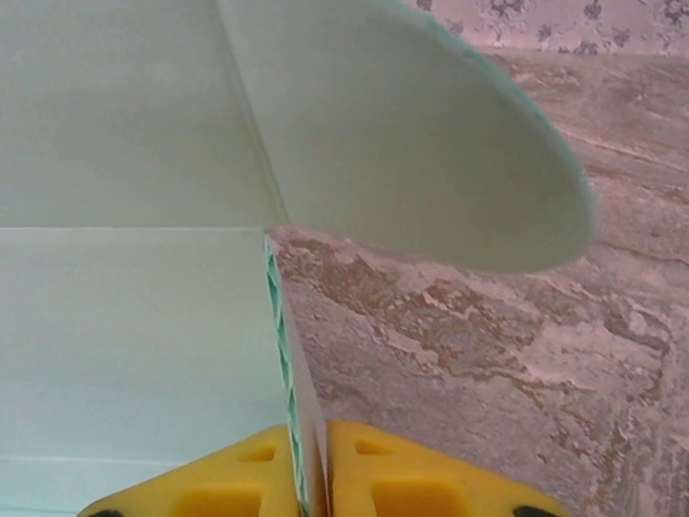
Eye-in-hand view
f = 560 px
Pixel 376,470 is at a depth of 7.4 cm.
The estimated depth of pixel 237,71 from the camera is 5.3 cm.
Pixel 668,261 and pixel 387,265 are 12.9 cm apart.
